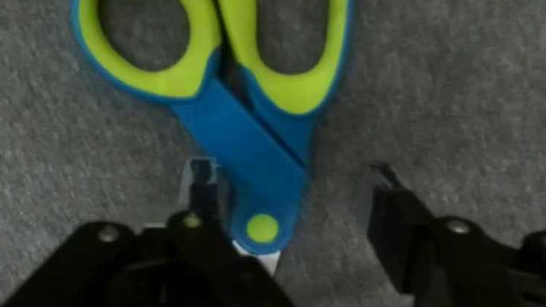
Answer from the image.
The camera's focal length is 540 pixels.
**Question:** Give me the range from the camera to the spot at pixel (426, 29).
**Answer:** The spot at pixel (426, 29) sits about 17.5 centimetres away.

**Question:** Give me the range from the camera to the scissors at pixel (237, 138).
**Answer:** The scissors at pixel (237, 138) sits about 17.0 centimetres away.

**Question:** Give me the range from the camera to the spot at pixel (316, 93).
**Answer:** The spot at pixel (316, 93) sits about 16.9 centimetres away.

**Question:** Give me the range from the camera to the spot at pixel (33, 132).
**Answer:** The spot at pixel (33, 132) sits about 17.0 centimetres away.

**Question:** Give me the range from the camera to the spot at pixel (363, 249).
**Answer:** The spot at pixel (363, 249) sits about 19.3 centimetres away.

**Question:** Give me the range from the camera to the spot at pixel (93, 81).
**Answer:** The spot at pixel (93, 81) sits about 16.8 centimetres away.

